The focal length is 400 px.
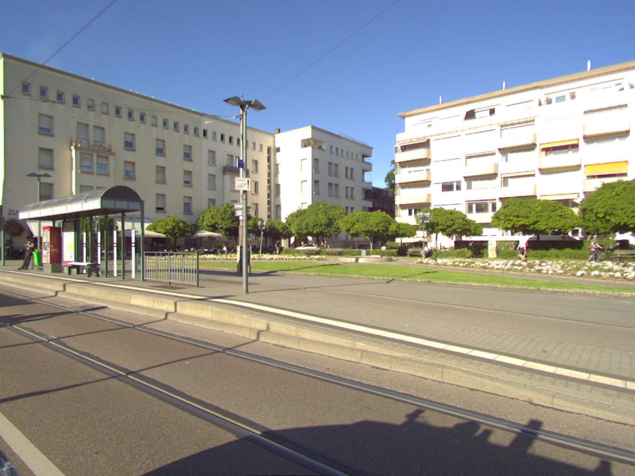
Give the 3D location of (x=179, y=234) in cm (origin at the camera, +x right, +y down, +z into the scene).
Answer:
(-1467, -36, 4094)

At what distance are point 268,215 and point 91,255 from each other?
45190 mm

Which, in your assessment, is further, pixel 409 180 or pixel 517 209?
pixel 409 180

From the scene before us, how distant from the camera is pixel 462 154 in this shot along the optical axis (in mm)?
49832

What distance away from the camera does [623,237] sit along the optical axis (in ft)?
134

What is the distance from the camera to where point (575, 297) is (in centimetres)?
1163

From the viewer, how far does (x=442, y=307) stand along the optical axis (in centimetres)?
857

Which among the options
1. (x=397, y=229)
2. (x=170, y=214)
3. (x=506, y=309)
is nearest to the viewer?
(x=506, y=309)

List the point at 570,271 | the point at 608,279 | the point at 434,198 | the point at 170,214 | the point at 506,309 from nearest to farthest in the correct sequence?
the point at 506,309, the point at 608,279, the point at 570,271, the point at 170,214, the point at 434,198

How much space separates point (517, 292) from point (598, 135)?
3870 cm

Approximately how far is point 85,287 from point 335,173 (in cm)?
5625

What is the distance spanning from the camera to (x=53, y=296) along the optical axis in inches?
433

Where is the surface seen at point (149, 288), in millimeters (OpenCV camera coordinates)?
(-4667, 1352, 10695)

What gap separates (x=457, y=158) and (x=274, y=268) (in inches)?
1418

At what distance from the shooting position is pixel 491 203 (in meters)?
48.5

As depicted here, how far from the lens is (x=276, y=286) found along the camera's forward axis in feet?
40.4

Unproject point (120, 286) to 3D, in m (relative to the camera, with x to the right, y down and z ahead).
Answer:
(-5.70, 1.36, 11.11)

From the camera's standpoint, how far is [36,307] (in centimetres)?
928

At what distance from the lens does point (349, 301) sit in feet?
29.2

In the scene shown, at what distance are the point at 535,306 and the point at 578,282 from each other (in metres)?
6.63

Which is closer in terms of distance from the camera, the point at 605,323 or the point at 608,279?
the point at 605,323

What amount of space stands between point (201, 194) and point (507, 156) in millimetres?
37779

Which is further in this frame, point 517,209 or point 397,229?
point 397,229
